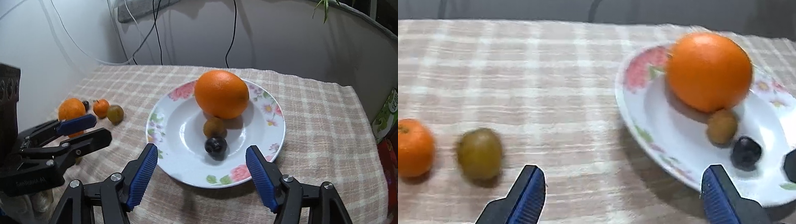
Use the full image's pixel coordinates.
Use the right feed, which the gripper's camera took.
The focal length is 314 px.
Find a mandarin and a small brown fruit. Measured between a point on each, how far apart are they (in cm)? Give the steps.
Mandarin: pixel (408, 148), depth ≈ 15.1 cm
Small brown fruit: pixel (722, 126), depth ≈ 23.5 cm
Offset in the image plane ≈ 20.4 cm
Depth offset = 23.5 − 15.1 = 8.4 cm
Straight-line distance = √(offset in the image plane² + depth offset²) = √(20.4² + 8.4²) = 22.1 cm
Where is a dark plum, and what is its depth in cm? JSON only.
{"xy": [747, 152], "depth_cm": 22.0}
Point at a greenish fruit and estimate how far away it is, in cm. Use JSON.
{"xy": [479, 153], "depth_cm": 16.6}
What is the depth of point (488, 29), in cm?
30.4
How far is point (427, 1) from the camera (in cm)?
42.5
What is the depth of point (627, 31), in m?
0.362
